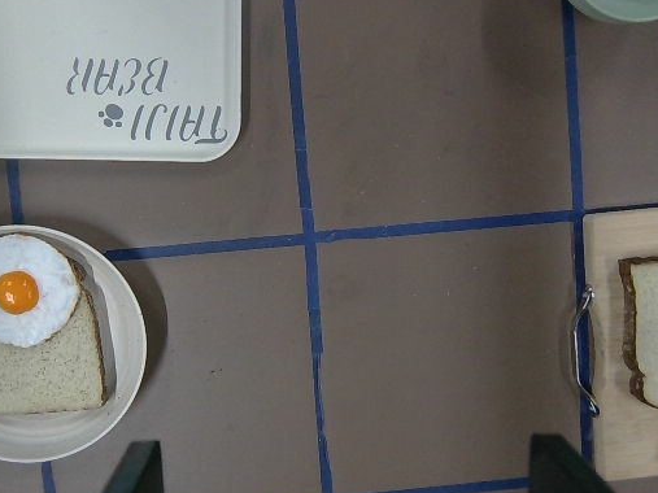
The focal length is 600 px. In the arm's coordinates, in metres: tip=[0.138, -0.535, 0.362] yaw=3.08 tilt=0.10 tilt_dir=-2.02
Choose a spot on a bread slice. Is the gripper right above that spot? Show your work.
Bread slice: pixel (56, 375)
Going straight down, the gripper lands at: (296, 294)
Offset right in the picture ≈ -0.204 m
Offset up in the picture ≈ -0.063 m
Picture right, in the arm's axes = (cos(yaw), sin(yaw)) = (cos(3.08), sin(3.08)) = (-0.998, 0.062)
Picture up, in the arm's axes = (-sin(yaw), cos(yaw)) = (-0.062, -0.998)
Move = offset right × picture right + offset up × picture up = -0.204 × (-0.998, 0.062) + (-0.063) × (-0.062, -0.998) = (0.207, 0.050) m
New position = tip + move = (0.138, -0.535) + (0.207, 0.050) = (0.345, -0.485) m
Length of the move = √(0.207² + 0.050²) = 0.213 m
Lined up (within 0.02 m)? 0.213 ≥ 0.02, so no
